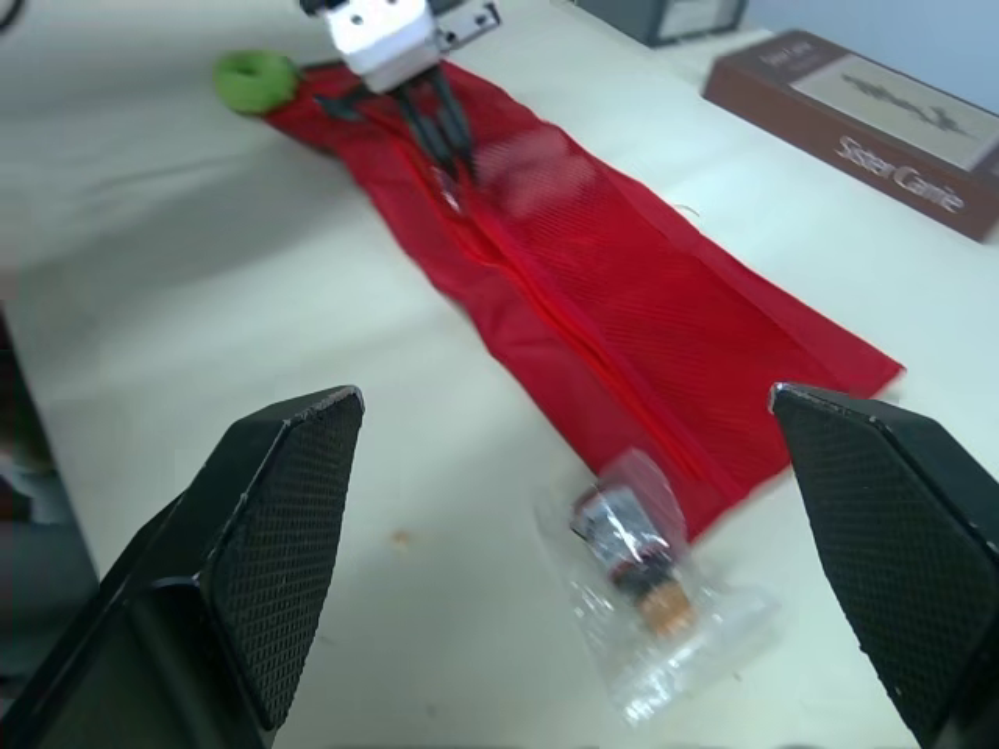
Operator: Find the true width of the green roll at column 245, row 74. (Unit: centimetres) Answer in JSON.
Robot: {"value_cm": 5.7}
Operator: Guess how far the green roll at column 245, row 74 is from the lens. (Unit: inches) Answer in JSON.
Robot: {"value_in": 17.9}
